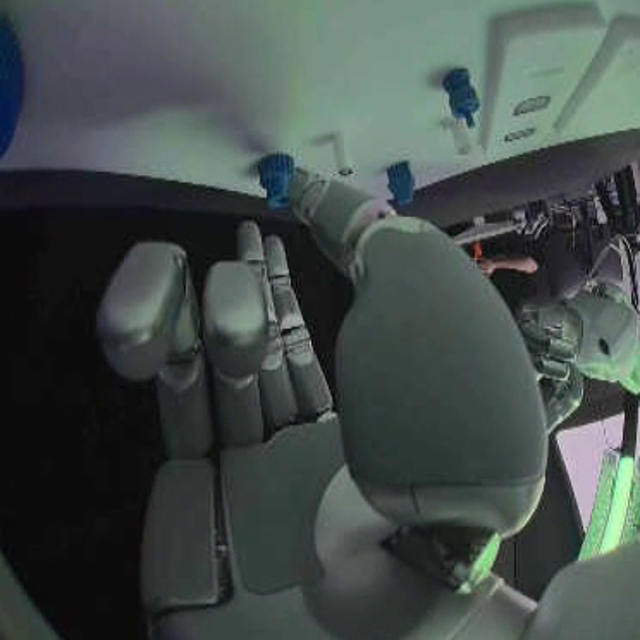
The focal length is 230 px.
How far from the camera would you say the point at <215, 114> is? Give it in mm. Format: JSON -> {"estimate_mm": 74}
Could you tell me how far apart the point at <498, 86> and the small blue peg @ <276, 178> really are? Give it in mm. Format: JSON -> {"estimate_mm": 122}
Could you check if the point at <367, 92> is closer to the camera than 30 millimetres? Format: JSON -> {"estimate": false}
